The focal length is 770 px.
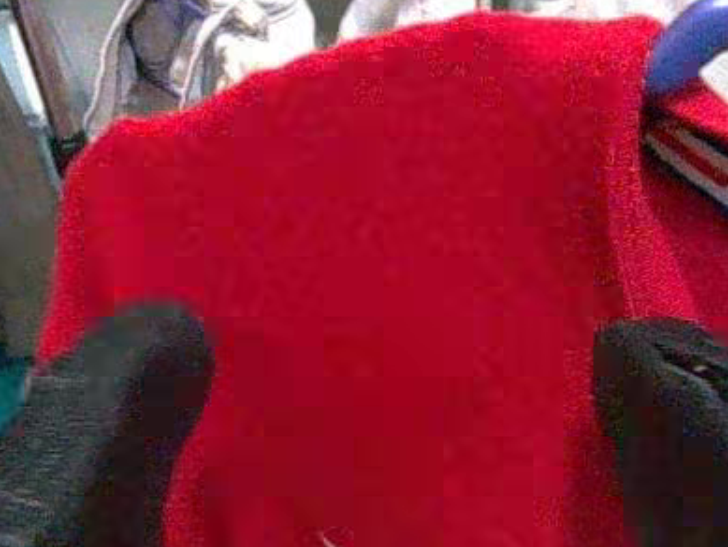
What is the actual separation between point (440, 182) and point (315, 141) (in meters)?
0.024

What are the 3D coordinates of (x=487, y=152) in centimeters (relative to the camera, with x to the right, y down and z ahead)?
(2.1, -2.0, 13.1)

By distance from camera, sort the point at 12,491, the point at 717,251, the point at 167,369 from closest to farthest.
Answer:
1. the point at 12,491
2. the point at 167,369
3. the point at 717,251

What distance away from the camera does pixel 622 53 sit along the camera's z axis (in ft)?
0.395

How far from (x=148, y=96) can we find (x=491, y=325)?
22.57 inches

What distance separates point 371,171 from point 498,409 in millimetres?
48

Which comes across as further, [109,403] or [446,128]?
[446,128]

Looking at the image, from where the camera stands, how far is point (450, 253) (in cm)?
13.5

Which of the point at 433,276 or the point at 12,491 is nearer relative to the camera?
the point at 12,491

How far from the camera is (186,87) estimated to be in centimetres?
54.0

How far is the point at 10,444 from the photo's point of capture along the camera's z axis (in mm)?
66

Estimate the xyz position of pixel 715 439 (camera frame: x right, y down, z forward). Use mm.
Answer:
(33, 16, 73)

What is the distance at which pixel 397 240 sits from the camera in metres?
0.137

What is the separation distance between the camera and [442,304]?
13.7 cm

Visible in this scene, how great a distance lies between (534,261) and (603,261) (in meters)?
0.013

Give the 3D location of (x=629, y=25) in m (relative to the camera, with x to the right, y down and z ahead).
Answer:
(0.042, -0.039, 0.123)

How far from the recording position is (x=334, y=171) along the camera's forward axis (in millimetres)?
138

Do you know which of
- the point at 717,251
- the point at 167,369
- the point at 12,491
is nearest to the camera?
the point at 12,491

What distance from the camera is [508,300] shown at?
0.133m

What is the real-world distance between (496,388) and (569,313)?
0.021 metres

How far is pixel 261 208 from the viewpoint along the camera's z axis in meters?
0.143

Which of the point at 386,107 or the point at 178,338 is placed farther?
the point at 386,107
